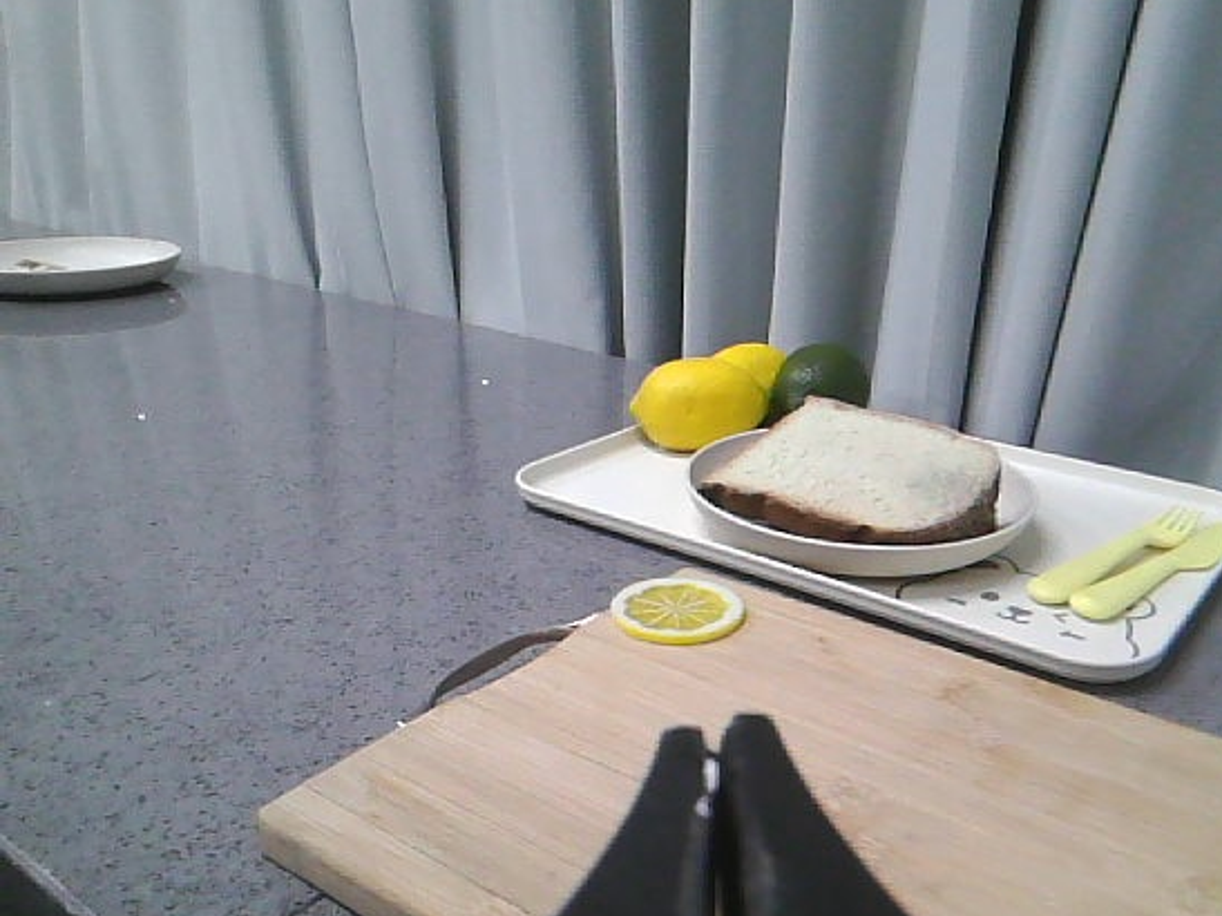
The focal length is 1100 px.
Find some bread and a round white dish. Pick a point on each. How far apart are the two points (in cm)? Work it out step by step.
Bread: pixel (841, 472), depth ≈ 58.2 cm
Round white dish: pixel (832, 557), depth ≈ 53.9 cm
Difference across the image ≈ 4.4 cm
Depth difference = 58.2 - 53.9 = 4.3 cm
Total distance = √(difference across the image² + depth difference²) = √(4.4² + 4.3²) = 6.2 cm
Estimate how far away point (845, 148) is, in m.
0.83
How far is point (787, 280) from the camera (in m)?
0.88
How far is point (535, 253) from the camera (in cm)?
105.0
